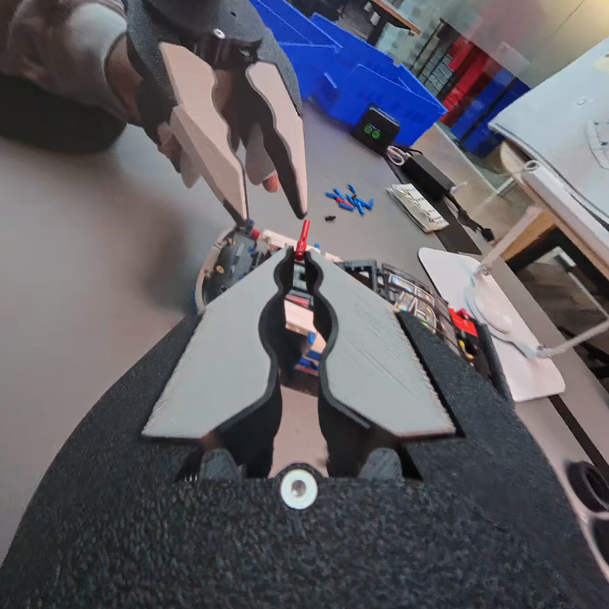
<question>Say how far the booklet stand at pixel x=499, y=314 is from the chassis at pixel x=234, y=260. Use mm. Answer in JSON.</question>
<answer>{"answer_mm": 383}</answer>
<question>Say how far the small red pin at pixel x=302, y=238 is from the spot at x=510, y=330. Use mm. Answer in JSON.</question>
<answer>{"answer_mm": 401}</answer>
<question>Say how far the spot at x=575, y=425 is from the spot at x=231, y=430. Use mm. Answer in JSON.</question>
<answer>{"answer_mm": 494}</answer>
<question>Say how far the spot at x=608, y=346 is from the spot at x=10, y=106. Use mm. Answer in JSON.</question>
<answer>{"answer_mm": 3507}</answer>
